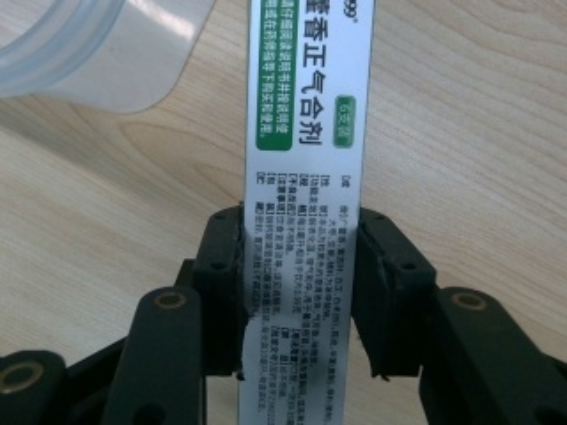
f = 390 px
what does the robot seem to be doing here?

gripping a medicine box

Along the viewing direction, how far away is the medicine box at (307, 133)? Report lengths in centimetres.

I'd say 8.9 cm.

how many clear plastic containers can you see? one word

one

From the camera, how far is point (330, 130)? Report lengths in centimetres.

Approximately 8.9 cm.

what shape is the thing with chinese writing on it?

long and rectangular

